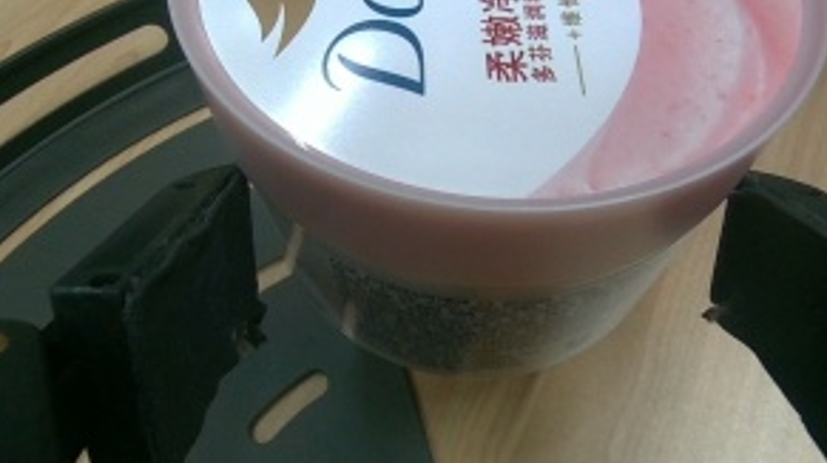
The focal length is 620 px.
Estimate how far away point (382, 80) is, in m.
0.071
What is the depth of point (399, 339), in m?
0.094
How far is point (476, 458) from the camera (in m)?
0.165
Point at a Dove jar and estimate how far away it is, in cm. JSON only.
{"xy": [501, 26], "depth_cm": 7.6}
